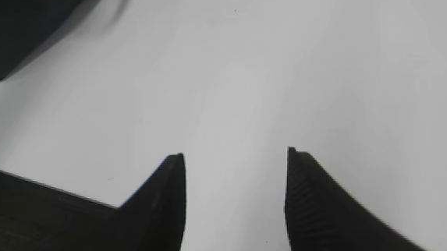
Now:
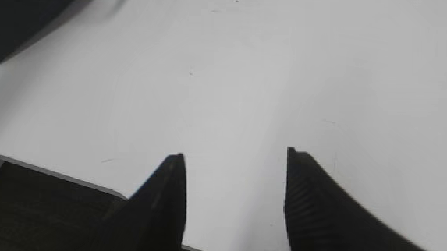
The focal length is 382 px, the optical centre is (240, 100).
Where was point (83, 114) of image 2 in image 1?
[86, 131]
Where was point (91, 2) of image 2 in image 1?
[90, 12]
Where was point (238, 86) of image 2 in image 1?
[235, 101]
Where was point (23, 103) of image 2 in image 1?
[29, 120]
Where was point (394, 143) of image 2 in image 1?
[385, 158]
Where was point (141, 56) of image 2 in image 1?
[141, 70]
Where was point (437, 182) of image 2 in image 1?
[425, 197]
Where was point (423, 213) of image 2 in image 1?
[410, 229]
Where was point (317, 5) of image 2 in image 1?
[315, 12]
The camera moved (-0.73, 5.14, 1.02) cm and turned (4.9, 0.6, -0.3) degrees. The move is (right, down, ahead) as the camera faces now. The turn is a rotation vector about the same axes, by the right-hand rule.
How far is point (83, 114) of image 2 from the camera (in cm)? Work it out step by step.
In image 1: (86, 131)
Lens distortion: small
Corrected for the turn = (86, 131) rotated by (-4.9, -0.6, 0.3) degrees = (79, 164)
Shift in y = 164 − 114 = 50 px
Pixels from centre = 164 − 100 = 64 px
Depth = (focal length × move down − pixels from centre × move ahead) / shift = (382 × 5.14 − 64 × 1.02) / 50 = (1963.48 − 65.28) / 50 = 1898.2 / 50 = 38.0 cm
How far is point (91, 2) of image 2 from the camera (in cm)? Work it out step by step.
In image 1: (90, 12)
Lens distortion: small
Corrected for the turn = (90, 12) rotated by (-4.9, -0.6, 0.3) degrees = (88, 45)
Shift in y = 45 − 2 = 43 px
Pixels from centre = 45 − 100 = -55 px
Depth = (focal length × move down − pixels from centre × move ahead) / shift = (382 × 5.14 − (-55) × 1.02) / 43 = (1963.48 − (-56.1)) / 43 = 2019.58 / 43 = 47.0 cm
